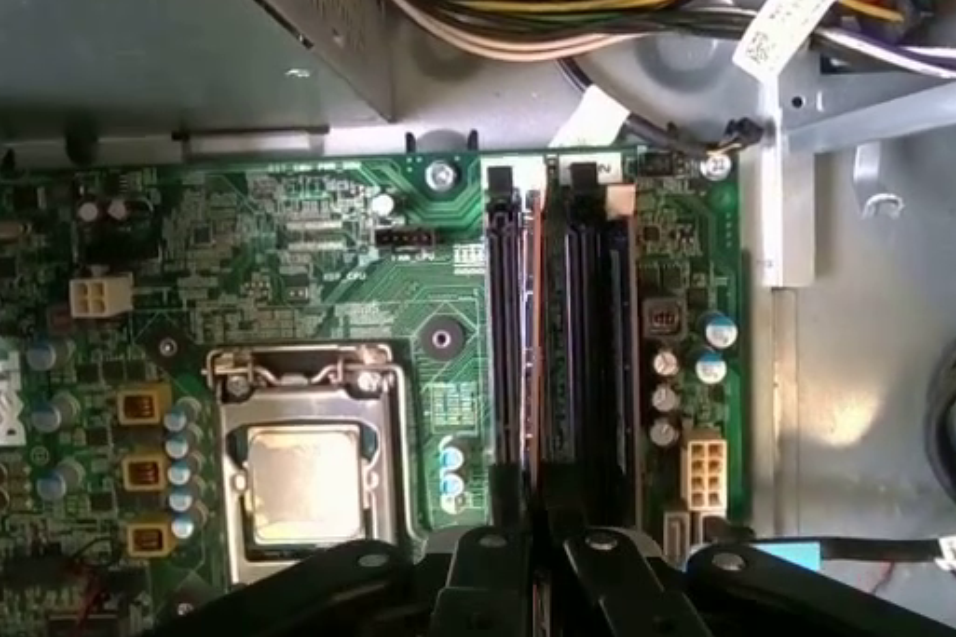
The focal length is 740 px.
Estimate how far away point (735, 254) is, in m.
0.196
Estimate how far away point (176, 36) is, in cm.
10.1
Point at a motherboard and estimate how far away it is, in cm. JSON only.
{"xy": [164, 382], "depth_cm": 20.1}
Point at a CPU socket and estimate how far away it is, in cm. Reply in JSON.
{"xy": [310, 472], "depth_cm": 19.8}
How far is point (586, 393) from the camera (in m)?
0.171
